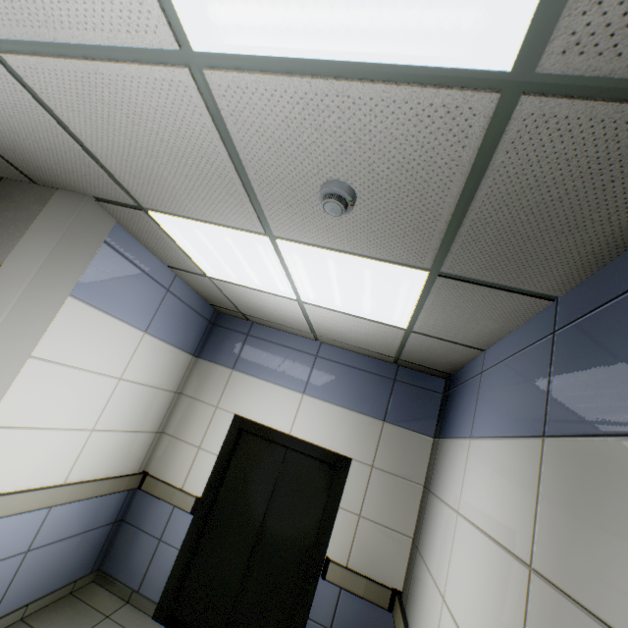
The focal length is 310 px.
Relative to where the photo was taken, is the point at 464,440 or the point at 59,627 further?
the point at 59,627

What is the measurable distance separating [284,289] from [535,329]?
183 cm

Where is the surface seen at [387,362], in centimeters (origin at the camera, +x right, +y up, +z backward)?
(90, -60, -387)

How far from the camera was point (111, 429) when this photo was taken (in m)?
3.14

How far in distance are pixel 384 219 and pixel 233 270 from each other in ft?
5.37

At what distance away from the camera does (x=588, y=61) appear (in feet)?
2.38

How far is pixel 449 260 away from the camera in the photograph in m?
1.58

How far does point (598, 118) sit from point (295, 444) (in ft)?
11.8

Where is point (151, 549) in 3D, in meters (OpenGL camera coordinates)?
(-1.80, -2.61, -3.47)

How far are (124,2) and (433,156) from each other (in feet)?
3.52

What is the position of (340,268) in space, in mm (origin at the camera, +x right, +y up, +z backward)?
(169, 297, -2045)

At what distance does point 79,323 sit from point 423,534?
3.46 m

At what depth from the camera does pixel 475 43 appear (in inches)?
30.0

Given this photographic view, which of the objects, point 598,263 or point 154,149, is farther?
point 154,149

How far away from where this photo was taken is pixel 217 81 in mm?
1094

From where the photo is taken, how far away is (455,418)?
281 centimetres

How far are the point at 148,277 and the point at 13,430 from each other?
1.55 m

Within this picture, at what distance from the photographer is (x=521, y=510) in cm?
139

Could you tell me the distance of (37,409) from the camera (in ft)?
7.84

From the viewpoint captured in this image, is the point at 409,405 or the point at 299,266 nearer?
the point at 299,266

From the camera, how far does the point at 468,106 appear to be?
0.90 metres

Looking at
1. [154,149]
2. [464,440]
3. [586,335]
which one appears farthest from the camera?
[464,440]

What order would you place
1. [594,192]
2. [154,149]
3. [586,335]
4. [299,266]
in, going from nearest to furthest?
1. [594,192]
2. [586,335]
3. [154,149]
4. [299,266]
